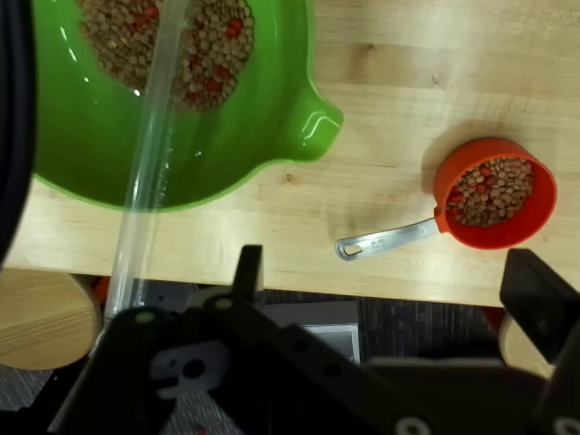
Pick the nearer of the spot at (286, 88) and the spot at (320, 90). Tell me briefly. Answer: Closer: the spot at (286, 88)
What depth does the camera see the spot at (135, 98) at? Answer in a sentence. Answer: Its depth is about 30.0 cm.
Camera-wise, the spot at (451, 241) or the spot at (12, 275), which is closer? Answer in a sentence. Answer: The spot at (451, 241) is closer.
